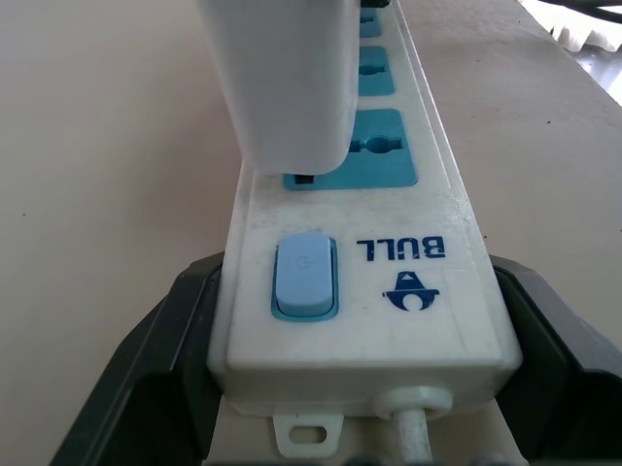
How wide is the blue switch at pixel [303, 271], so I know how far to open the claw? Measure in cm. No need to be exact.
1 cm.
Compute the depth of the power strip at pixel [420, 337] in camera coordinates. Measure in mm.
68 mm.
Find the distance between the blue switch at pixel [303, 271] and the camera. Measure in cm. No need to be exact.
7 cm.
